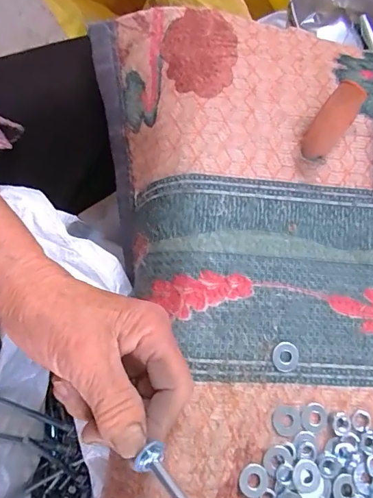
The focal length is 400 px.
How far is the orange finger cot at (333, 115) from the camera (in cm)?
29.9
